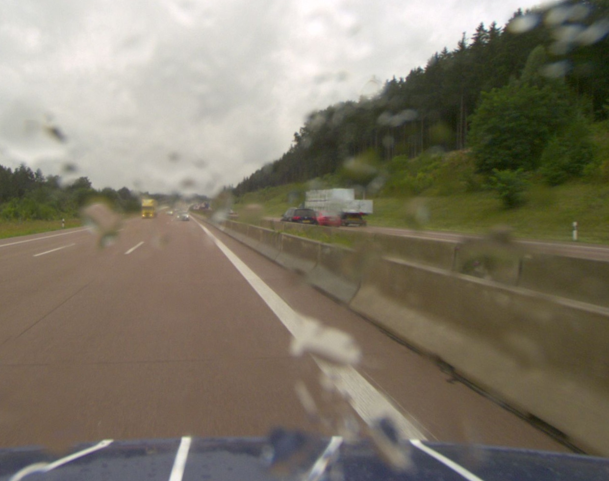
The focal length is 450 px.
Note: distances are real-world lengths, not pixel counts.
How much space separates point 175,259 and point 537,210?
3454 centimetres

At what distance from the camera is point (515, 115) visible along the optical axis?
50530mm

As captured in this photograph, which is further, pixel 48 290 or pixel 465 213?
pixel 465 213

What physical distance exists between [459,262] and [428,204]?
51.6m

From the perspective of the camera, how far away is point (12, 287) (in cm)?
894

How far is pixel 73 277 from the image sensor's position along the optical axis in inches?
406

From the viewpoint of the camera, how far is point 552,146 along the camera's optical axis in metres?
45.3

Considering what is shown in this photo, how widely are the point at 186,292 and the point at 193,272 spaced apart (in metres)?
2.82

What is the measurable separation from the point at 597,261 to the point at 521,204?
2882cm

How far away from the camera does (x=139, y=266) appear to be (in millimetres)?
12491

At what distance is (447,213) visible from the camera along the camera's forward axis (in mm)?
51632

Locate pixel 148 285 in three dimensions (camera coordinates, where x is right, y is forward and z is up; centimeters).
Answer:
(-355, 950, -102)

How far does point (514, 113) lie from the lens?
50.7 metres

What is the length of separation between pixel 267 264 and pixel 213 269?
5.44 ft

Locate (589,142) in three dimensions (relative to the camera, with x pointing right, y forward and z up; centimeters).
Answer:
(2238, 4438, 830)

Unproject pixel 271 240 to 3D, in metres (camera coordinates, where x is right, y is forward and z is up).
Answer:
(-1.18, 13.84, 0.01)

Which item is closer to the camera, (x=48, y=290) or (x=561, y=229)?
(x=48, y=290)

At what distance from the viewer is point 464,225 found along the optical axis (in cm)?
4528

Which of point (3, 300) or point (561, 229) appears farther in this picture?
point (561, 229)

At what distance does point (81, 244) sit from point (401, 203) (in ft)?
166

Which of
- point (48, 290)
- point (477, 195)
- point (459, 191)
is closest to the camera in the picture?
point (48, 290)

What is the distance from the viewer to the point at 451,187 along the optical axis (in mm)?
59261

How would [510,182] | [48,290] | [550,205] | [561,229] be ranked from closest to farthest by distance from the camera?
[48,290]
[561,229]
[550,205]
[510,182]
